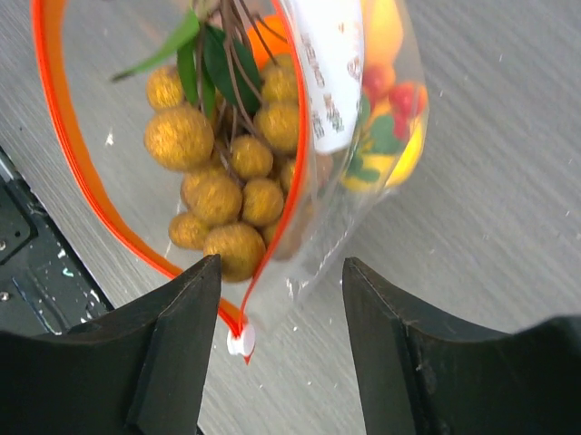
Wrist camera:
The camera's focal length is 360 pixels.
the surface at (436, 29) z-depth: 34 cm
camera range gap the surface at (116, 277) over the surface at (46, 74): 21 cm
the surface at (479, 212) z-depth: 32 cm
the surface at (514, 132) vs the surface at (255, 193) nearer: The surface at (255, 193)
